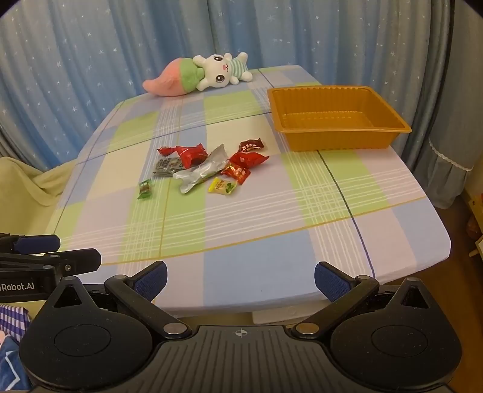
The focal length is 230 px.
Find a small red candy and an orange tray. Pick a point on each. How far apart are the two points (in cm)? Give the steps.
Small red candy: at (247, 160), depth ≈ 38.0 cm
Orange tray: at (316, 118), depth ≈ 48.3 cm
Gap across the image ≈ 21.3 cm
Depth gap = 48.3 - 38.0 = 10.3 cm
Total distance = sqrt(gap across the image^2 + depth gap^2) = sqrt(21.3^2 + 10.3^2) = 23.7 cm
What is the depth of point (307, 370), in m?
0.041
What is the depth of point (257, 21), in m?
0.671
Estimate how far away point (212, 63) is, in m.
0.615
